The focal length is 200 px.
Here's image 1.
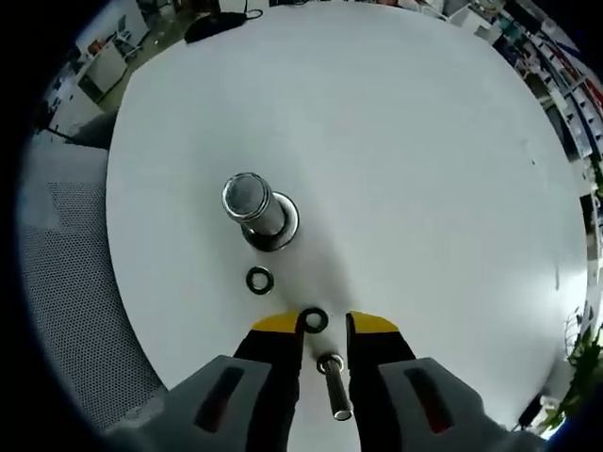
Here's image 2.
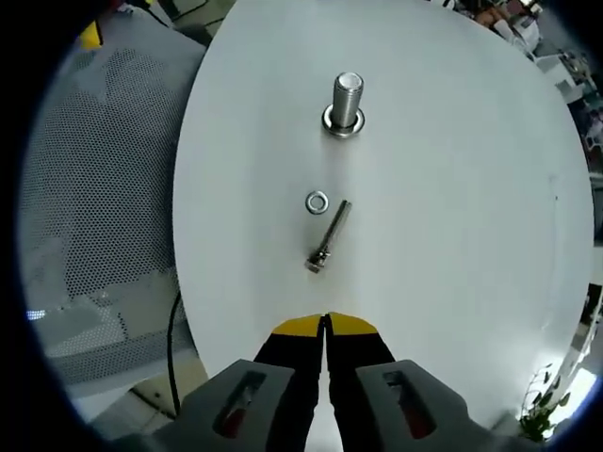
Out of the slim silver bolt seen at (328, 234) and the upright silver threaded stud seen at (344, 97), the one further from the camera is the slim silver bolt.
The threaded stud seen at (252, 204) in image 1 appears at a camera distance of 6.7 cm.
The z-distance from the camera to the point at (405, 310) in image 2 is 16.4 cm.
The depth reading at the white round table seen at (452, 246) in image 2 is 16.3 cm.
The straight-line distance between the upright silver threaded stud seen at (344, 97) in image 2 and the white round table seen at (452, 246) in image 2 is 16.4 cm.
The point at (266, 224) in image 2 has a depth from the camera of 17.0 cm.
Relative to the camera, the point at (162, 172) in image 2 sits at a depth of 18.4 cm.
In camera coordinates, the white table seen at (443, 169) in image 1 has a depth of 15.1 cm.
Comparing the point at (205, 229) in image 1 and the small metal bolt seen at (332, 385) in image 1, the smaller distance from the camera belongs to the small metal bolt seen at (332, 385) in image 1.
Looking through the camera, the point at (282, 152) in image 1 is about 14.3 cm away.
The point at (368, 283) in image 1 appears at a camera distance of 13.2 cm.
